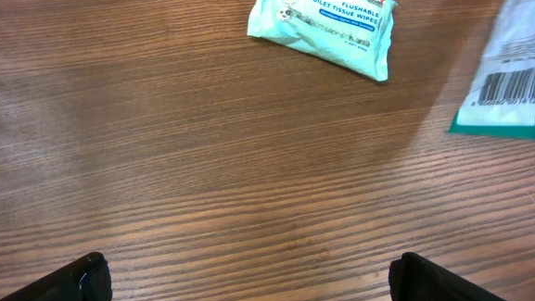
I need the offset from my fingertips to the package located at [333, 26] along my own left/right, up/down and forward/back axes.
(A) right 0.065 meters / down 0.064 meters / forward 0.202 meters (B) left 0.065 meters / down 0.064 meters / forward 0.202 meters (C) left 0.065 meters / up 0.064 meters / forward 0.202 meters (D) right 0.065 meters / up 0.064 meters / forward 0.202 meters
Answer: (D)
